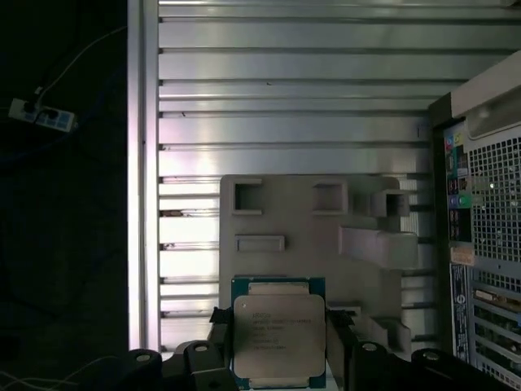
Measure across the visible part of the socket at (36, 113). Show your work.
Physical size ≈ 23.6 cm
Edge pixels: (11, 107), (74, 124)
Size in the image = √((74 - 11)² + (124 - 107)²) = 65 px
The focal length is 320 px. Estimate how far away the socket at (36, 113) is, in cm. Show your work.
Depth = focal length · physical size / size in the image = 320 · 23.6 / 65 = 116.2 cm
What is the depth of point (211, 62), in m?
0.394
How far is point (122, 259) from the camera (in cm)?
117.1
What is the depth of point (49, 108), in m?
1.163
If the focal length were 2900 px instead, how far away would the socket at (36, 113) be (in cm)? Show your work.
Depth = focal length · physical size / size in the image = 2900 · 23.6 / 65 = 1052.9 cm
